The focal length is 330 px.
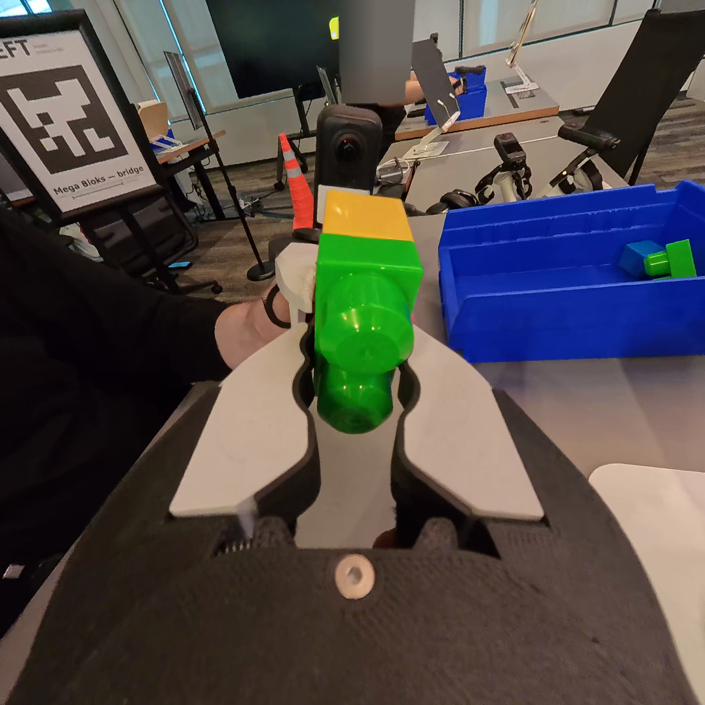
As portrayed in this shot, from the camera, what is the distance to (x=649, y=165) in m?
2.520

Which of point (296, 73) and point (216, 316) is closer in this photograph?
point (216, 316)

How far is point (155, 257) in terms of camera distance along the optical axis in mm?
854

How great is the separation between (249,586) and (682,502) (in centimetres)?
32.5

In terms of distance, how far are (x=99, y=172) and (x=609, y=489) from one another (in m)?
0.993

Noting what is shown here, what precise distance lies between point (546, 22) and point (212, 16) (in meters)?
3.538

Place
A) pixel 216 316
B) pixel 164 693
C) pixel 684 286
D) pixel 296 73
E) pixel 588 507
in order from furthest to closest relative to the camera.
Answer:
pixel 296 73 > pixel 216 316 > pixel 684 286 > pixel 588 507 > pixel 164 693

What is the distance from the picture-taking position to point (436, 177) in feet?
3.792

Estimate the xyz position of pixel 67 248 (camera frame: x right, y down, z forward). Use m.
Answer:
(-0.306, -0.112, 0.351)

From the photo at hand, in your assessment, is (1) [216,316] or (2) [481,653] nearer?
(2) [481,653]

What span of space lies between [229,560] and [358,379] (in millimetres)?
61

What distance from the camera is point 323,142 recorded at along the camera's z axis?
0.724 ft

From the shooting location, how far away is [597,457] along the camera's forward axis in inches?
10.80

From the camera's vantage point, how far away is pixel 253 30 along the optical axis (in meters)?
3.096

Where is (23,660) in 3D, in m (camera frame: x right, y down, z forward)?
(-0.241, 0.226, 0.247)

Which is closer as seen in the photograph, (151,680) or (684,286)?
(151,680)

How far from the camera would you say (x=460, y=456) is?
0.244 feet

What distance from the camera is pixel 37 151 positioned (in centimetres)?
63.1

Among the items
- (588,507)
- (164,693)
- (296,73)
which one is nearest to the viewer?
(164,693)

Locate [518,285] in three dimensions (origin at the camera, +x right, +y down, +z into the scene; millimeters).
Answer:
(238, -97, 465)

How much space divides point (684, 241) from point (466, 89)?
1.748m

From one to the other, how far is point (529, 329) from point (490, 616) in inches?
12.71

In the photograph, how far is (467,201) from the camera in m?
0.799
